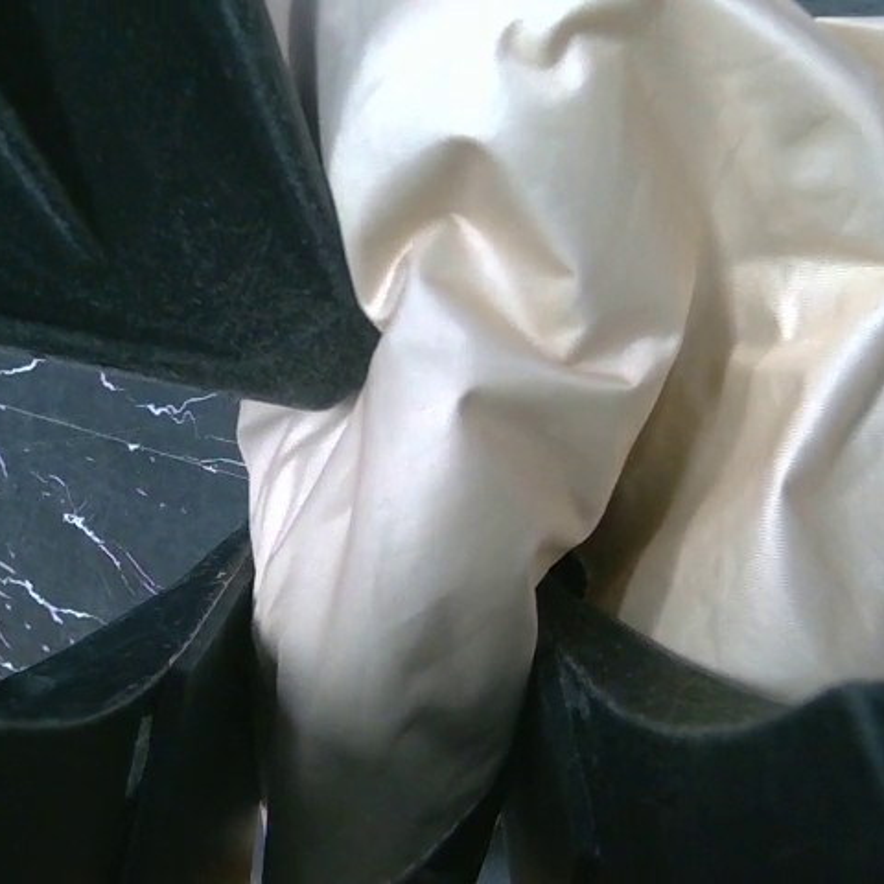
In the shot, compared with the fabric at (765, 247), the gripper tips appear lower.
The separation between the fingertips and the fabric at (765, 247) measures 3.2 inches.
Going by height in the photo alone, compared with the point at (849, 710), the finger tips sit higher.
